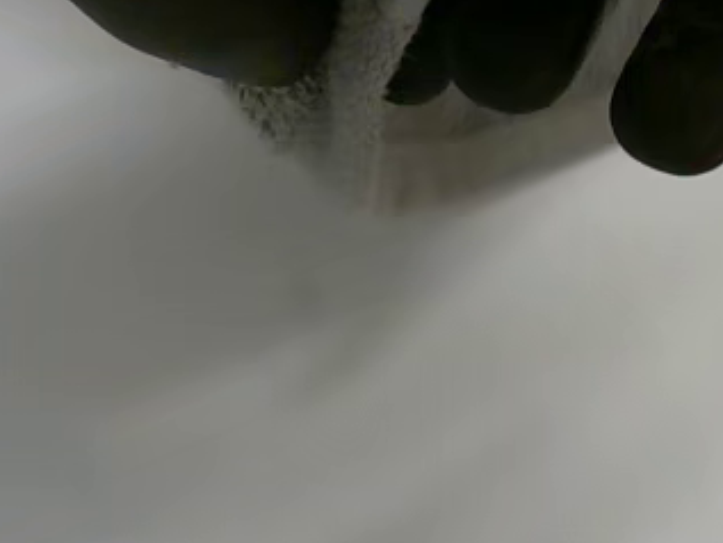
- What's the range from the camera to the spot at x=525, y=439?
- ~27.8 centimetres
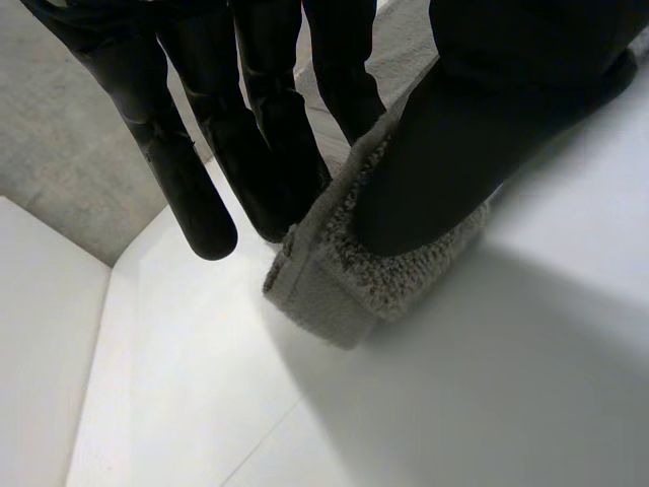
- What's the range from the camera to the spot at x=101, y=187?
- ~58.8 centimetres
